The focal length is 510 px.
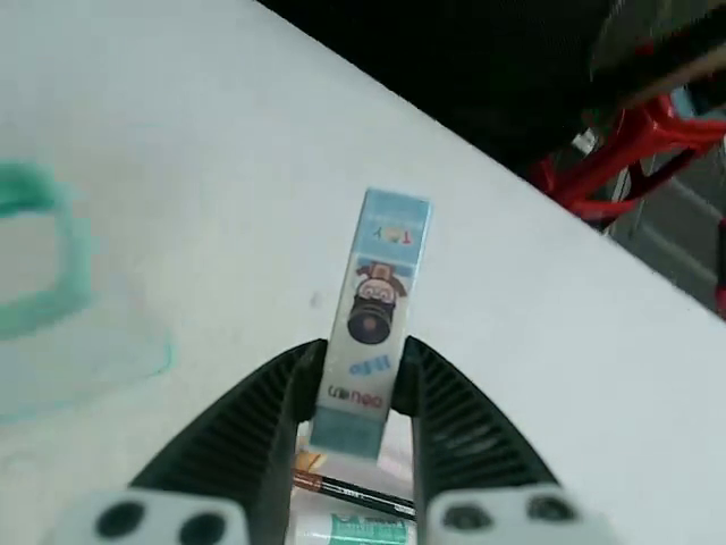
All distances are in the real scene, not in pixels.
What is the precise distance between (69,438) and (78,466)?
0.051 feet

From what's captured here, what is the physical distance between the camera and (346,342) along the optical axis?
114 millimetres

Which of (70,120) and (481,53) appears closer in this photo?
(70,120)

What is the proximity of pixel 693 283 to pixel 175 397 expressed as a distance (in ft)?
5.539

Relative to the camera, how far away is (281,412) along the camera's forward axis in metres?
0.099

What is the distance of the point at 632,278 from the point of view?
0.464 m

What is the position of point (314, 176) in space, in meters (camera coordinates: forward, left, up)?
(0.385, 0.045, 0.073)

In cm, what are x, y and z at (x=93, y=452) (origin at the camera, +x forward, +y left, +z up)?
(28.3, 15.5, -9.9)

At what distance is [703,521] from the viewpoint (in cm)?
41.2

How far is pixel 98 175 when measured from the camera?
333 mm

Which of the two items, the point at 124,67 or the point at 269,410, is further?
the point at 124,67

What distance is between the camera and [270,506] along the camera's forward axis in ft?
0.273

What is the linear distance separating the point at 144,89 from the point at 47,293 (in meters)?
0.157

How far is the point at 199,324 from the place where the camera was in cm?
32.4

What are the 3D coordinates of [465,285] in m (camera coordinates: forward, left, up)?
(0.401, -0.072, -0.010)

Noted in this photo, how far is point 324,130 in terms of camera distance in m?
0.401

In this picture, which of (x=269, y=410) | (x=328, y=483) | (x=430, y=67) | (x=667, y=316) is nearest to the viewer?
(x=269, y=410)

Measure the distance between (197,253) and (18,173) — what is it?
0.382 feet

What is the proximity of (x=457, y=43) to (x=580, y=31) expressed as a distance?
138 mm

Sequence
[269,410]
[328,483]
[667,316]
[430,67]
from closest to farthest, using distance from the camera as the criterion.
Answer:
[269,410] → [328,483] → [667,316] → [430,67]

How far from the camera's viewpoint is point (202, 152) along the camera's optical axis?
1.188 feet

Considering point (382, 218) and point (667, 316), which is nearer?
point (382, 218)

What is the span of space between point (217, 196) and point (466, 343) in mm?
210
